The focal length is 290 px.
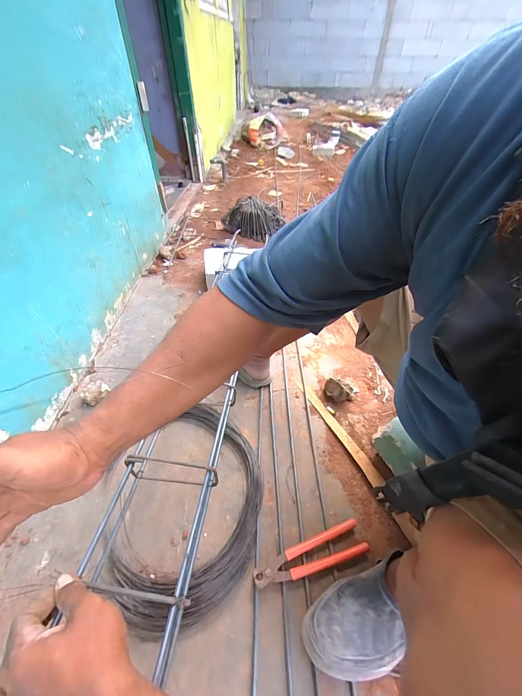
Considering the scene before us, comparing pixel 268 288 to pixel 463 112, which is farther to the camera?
pixel 268 288

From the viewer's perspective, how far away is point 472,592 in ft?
0.534

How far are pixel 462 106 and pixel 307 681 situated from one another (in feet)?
2.343

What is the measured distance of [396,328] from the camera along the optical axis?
1.626ft

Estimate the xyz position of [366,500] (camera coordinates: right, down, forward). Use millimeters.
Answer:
(232, 334, 628)

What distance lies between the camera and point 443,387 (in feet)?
0.900

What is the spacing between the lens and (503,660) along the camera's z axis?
0.137 metres

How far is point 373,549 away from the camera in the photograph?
1.844 feet

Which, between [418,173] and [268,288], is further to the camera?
[268,288]

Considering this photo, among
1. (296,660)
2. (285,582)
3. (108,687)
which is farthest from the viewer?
(285,582)

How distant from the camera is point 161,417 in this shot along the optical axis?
1.112ft

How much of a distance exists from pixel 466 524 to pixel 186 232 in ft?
5.097

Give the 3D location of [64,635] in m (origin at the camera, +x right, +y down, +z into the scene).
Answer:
(-0.189, 0.276, 0.276)

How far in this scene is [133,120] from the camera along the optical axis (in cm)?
109.4

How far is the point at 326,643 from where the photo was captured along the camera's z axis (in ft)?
1.421

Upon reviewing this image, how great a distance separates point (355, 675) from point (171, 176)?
2475mm

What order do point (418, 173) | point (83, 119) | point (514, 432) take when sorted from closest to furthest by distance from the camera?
point (514, 432), point (418, 173), point (83, 119)

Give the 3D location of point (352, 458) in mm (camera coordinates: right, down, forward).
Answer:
(220, 264, 690)

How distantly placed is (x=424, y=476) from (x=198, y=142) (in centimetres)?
241.2

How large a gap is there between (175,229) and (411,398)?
1.438 m

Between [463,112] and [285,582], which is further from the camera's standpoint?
[285,582]

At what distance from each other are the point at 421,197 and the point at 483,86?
68 mm

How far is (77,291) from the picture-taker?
0.791 metres
